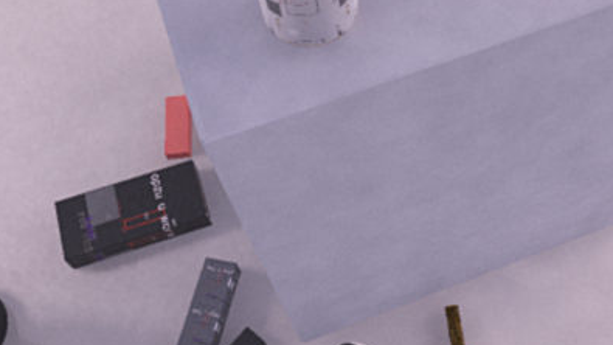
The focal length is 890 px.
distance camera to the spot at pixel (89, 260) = 126 centimeters
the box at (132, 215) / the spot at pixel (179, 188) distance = 7 centimeters
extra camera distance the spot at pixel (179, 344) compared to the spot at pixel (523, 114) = 38 centimeters
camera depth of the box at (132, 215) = 125 centimeters
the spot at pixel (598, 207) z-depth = 110 centimeters
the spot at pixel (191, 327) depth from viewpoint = 118 centimeters
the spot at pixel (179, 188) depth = 126 centimeters
